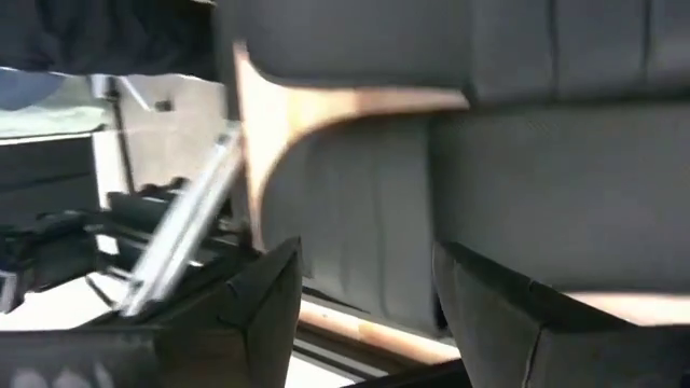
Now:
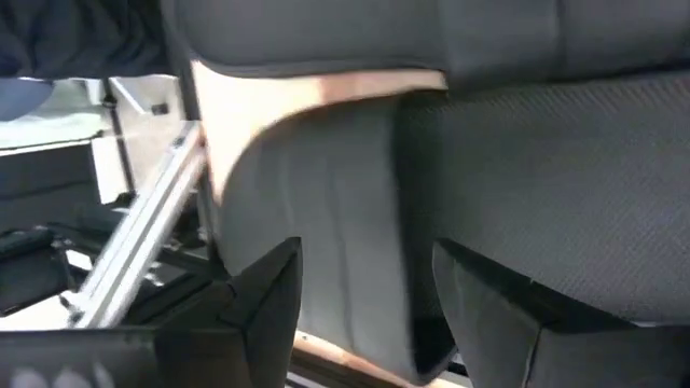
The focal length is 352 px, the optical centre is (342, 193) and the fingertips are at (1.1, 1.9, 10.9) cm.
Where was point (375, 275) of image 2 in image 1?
[408, 256]
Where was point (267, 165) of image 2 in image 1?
[316, 163]
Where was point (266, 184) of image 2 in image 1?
[314, 179]
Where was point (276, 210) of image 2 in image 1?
[321, 202]
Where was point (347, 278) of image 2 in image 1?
[383, 262]
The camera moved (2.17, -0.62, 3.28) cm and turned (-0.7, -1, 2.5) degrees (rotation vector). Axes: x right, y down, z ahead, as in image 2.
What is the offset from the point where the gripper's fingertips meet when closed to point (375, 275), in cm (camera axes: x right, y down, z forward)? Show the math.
In image 1: (408, 256)
Lens distortion: small
Without the rotation = (408, 256) rotated by (0.7, 1, -2.5) degrees = (417, 249)
Parallax in x = 417 - 375 = 42 px
Pixels from centre = 417 - 342 = 75 px
Depth = (focal length * move right - pixels from centre * move ahead) / parallax = (352 * 2.17 - 75 * 3.28) / 42 = (763.84 - 246) / 42 = 517.84 / 42 = 12.3 cm
Right of the camera = (x - centre x) * depth / focal length = (375 - 342) * 12.3 / 352 = 1.2 cm
Down from the camera = (y - centre y) * depth / focal length = (275 - 193) * 12.3 / 352 = 2.9 cm
From the fingertips = (right, down, depth) - fingertips = (1.2, 2.9, 12.3) - (1.1, 1.9, 10.9) = (0.1, 1.0, 1.4) cm
Between the fingers? maybe
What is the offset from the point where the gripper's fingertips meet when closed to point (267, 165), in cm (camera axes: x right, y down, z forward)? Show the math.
In image 1: (316, 163)
Lens distortion: small
Without the rotation = (316, 163) rotated by (0.7, 1, -2.5) degrees = (321, 160)
Parallax in x = 321 - 267 = 54 px
Pixels from centre = 321 - 342 = -21 px
Depth = (focal length * move right - pixels from centre * move ahead) / parallax = (352 * 2.17 - (-21) * 3.28) / 54 = (763.84 - (-68.88)) / 54 = 832.72 / 54 = 15.4 cm
Right of the camera = (x - centre x) * depth / focal length = (267 - 342) * 15.4 / 352 = -3.3 cm
Down from the camera = (y - centre y) * depth / focal length = (165 - 193) * 15.4 / 352 = -1.2 cm
From the fingertips = (right, down, depth) - fingertips = (-3.3, -1.2, 15.4) - (1.1, 1.9, 10.9) = (-4.4, -3.1, 4.5) cm
Between the fingers? no
